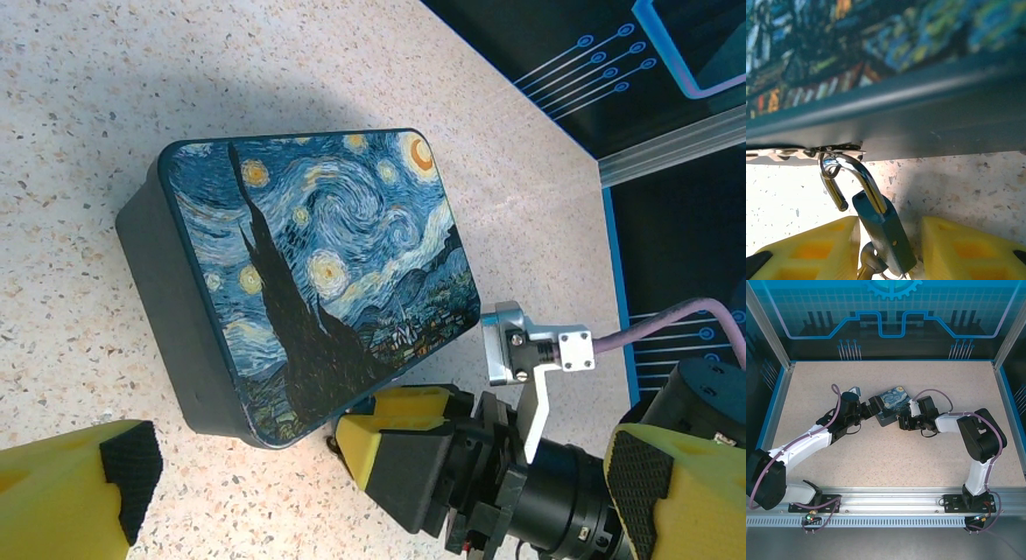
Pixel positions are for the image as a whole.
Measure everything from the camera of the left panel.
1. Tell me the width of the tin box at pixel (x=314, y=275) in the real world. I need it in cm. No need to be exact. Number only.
13
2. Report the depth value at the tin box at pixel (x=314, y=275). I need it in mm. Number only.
207
